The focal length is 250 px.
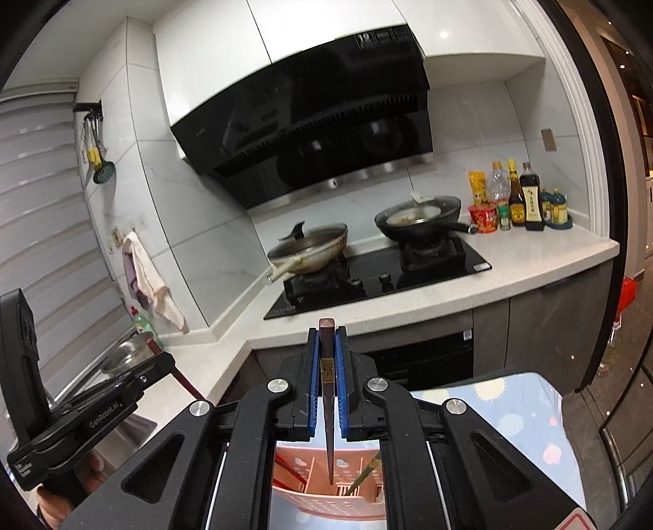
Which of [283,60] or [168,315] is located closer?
[283,60]

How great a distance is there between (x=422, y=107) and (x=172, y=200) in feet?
3.104

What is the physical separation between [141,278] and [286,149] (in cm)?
72.8

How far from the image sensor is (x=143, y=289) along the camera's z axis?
2.298 feet

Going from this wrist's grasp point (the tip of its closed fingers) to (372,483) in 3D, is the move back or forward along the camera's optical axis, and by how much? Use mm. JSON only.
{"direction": "forward", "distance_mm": 134}

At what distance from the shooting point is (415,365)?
70.3 centimetres

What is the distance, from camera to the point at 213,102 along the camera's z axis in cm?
64.9

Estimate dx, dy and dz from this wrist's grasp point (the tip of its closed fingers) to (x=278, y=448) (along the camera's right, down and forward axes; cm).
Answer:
(-6.6, 19.0, 13.8)

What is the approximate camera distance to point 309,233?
94.9 centimetres

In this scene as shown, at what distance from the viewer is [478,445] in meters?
0.050

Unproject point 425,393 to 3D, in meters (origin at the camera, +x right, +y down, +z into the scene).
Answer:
(0.183, 0.225, 0.414)

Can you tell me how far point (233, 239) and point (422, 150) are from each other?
890 mm

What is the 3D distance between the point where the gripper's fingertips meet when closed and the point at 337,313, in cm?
61.2

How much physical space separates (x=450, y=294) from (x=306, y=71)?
2.555 ft

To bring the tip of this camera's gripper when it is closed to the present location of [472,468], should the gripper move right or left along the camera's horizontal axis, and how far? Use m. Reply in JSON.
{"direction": "right", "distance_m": 0.034}

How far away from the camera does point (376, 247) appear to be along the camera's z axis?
115.1cm

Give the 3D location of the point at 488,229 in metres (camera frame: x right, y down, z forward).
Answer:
(0.655, -0.183, 0.873)

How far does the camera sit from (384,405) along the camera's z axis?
0.225 ft

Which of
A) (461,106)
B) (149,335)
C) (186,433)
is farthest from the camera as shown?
(461,106)

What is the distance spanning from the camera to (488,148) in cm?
89.4

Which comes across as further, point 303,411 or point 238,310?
point 238,310

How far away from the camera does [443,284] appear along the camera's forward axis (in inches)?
26.44

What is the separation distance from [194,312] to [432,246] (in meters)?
0.866

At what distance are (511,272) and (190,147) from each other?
1150 mm

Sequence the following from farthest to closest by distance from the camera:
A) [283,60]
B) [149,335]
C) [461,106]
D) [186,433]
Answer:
1. [461,106]
2. [149,335]
3. [283,60]
4. [186,433]

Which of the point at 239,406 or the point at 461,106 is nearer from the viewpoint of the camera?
the point at 239,406

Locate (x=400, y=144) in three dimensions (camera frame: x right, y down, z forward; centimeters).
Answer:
(28.8, -51.4, 88.5)
